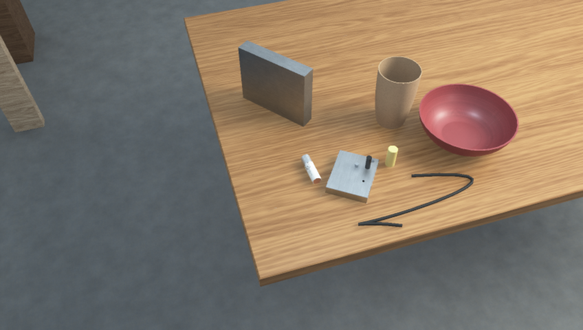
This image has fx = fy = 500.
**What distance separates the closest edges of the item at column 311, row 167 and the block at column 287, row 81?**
4 inches

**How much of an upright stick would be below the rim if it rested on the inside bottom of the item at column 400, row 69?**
5 inches

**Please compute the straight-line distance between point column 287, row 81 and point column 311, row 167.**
7 inches

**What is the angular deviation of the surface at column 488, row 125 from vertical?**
56 deg

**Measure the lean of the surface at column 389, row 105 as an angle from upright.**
4 deg

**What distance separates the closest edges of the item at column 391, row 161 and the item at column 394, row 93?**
3 inches

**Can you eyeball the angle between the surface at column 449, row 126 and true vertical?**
89 deg

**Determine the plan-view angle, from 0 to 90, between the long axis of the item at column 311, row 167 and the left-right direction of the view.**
70 deg

